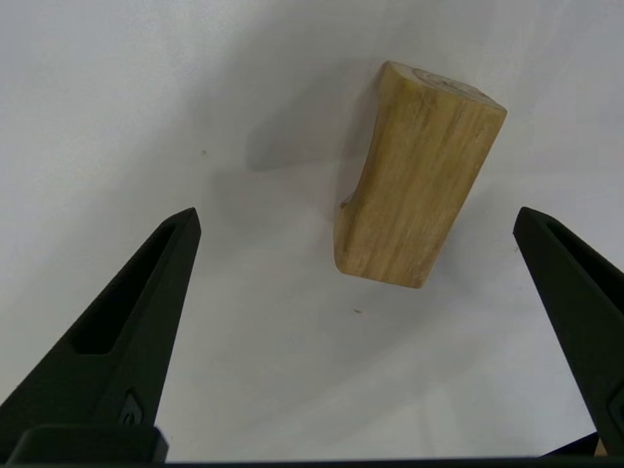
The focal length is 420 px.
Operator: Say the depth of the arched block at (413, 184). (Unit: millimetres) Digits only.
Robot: 112
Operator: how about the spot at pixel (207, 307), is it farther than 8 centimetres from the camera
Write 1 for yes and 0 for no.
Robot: 1
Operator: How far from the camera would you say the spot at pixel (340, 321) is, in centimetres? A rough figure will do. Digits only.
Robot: 18
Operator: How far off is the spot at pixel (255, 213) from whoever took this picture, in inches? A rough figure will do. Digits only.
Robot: 6
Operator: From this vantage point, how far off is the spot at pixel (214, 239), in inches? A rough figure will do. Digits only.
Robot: 6
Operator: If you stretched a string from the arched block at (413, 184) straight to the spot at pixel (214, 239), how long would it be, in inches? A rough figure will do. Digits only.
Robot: 3
